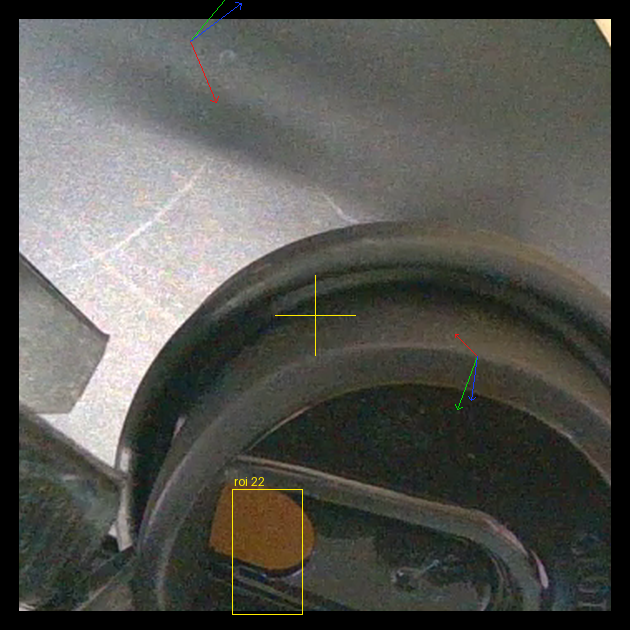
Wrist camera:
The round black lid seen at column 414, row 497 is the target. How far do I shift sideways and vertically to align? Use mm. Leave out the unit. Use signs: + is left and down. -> [0, -19]
